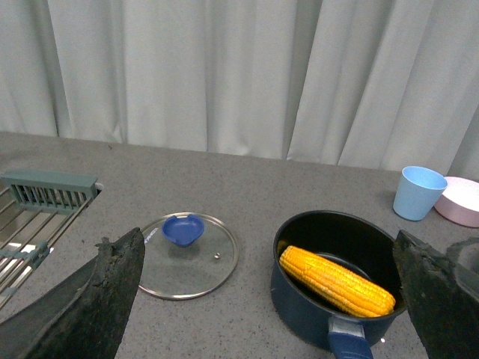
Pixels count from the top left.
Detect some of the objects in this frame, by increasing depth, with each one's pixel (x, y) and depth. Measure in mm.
- yellow corn cob: [351, 292]; 340 mm
- dark blue pot: [350, 241]; 438 mm
- glass pot lid: [188, 255]; 457 mm
- light blue cup: [419, 188]; 523 mm
- pink bowl: [459, 203]; 614 mm
- gray dish rack: [37, 206]; 639 mm

